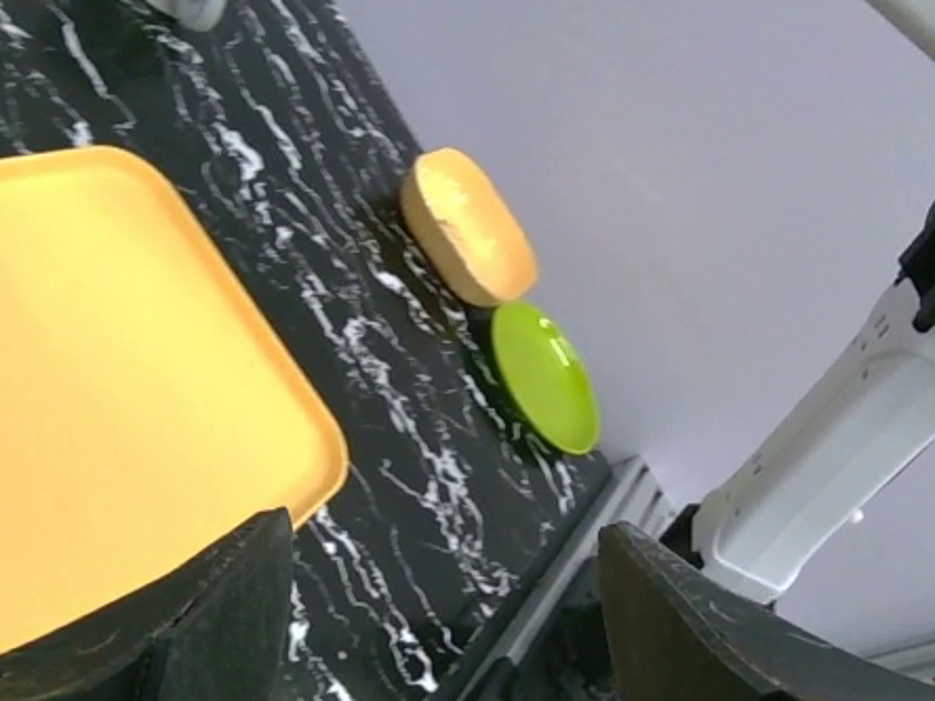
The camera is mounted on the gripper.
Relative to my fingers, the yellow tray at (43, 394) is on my left.
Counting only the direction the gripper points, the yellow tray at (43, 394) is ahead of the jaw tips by 157 mm.
